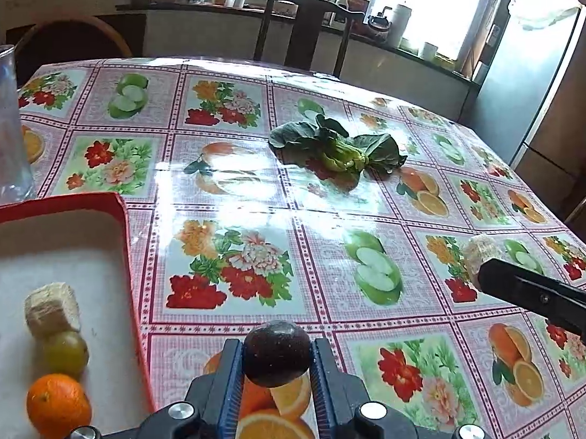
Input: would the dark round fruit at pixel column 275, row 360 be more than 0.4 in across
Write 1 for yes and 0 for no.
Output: 1
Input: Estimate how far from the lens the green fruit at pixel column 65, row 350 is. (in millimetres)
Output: 149 mm
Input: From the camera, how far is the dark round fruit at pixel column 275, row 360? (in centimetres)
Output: 11.1 cm
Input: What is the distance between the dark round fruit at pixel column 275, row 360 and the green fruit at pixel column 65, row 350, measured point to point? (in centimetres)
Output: 12.2 cm
